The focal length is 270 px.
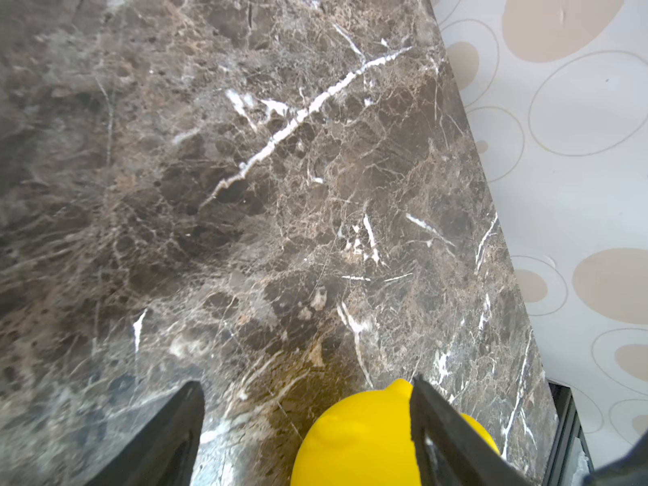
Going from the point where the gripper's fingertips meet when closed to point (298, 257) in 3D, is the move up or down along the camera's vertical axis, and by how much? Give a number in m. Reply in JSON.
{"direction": "up", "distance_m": 0.041}

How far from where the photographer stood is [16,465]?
99 millimetres

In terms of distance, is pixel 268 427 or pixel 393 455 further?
pixel 268 427

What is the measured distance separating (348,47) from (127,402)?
0.283 m

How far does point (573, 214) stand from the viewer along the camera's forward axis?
38.9 cm

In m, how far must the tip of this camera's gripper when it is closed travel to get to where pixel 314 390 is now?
0.100

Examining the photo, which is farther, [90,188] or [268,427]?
[268,427]

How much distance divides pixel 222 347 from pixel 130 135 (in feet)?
0.385

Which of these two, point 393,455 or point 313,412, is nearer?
point 393,455

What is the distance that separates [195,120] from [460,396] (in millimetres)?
334

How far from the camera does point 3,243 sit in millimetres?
103

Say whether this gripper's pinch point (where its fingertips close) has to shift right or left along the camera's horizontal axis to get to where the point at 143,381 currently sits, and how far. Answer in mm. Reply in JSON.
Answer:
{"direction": "left", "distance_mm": 82}

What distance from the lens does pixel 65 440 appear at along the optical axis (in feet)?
0.356

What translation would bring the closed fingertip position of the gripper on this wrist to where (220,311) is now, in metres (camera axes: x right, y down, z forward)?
(-0.054, -0.013, 0.058)

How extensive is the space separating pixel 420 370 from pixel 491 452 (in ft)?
0.673

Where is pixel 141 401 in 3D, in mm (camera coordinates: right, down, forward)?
(-89, 72, 126)

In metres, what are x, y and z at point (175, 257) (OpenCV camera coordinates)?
(-0.080, 0.007, 0.141)

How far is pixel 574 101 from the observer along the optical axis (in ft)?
1.125

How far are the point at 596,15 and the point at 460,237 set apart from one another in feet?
0.832

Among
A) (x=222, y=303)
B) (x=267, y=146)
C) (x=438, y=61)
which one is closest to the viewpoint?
(x=222, y=303)

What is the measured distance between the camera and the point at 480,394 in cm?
31.4

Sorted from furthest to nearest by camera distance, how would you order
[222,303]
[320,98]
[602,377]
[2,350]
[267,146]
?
[602,377] > [320,98] > [267,146] > [222,303] > [2,350]

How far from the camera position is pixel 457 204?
0.322 metres

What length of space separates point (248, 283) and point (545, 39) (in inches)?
16.81

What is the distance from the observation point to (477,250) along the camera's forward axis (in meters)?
0.341

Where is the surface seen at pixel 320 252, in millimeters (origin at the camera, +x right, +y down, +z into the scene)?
(-3, 7, 200)

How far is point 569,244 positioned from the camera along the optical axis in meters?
0.405
